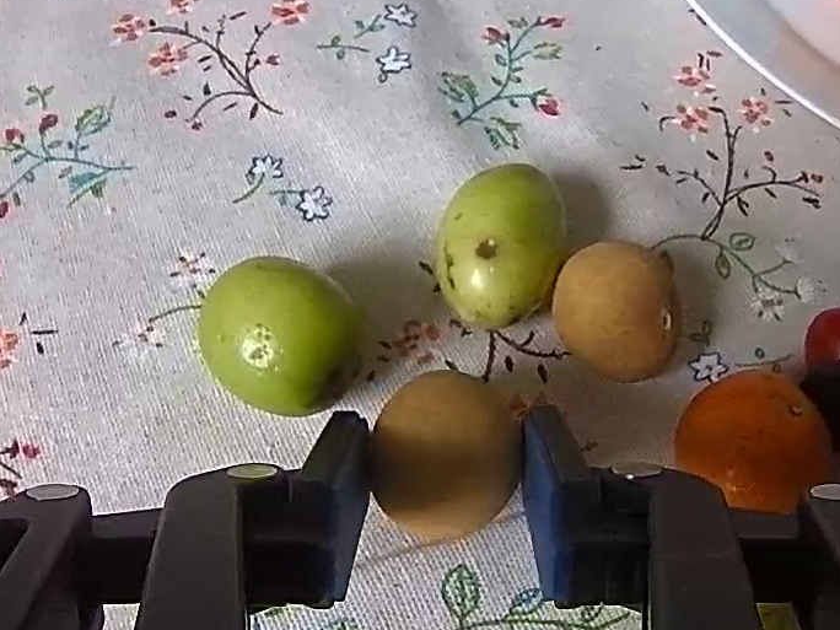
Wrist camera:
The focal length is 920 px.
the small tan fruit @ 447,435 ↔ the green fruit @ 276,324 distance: 4.1 cm
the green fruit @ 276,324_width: 3.2 cm
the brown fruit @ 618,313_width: 2.6 cm
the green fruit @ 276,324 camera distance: 16.5 cm
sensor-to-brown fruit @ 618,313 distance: 18.1 cm
